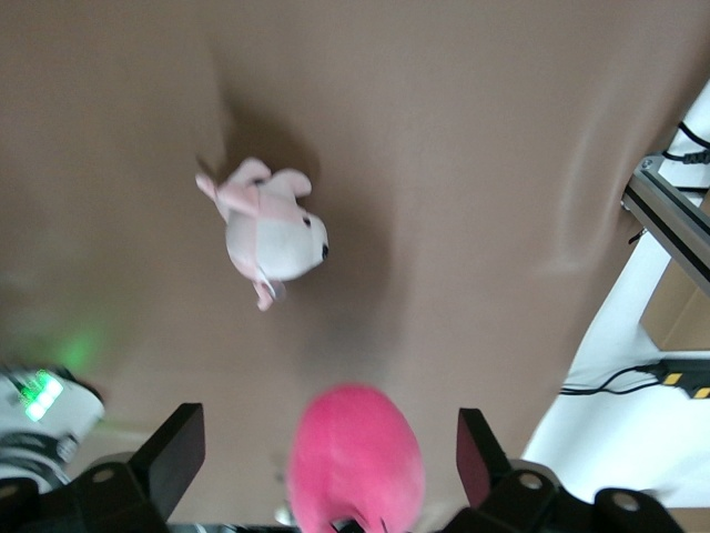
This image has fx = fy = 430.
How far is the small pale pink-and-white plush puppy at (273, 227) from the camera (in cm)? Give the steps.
True size ≈ 16.9 cm
Opposite edges: (243, 161), (295, 276)
Size in pixels = √((295 − 243)² + (276 − 161)²) = 126 px
Distance = focal length × true size / size in pixels = 430 × 16.9 / 126 = 57.7 cm
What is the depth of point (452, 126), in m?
0.52
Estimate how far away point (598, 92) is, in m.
0.49
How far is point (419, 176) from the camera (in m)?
0.56
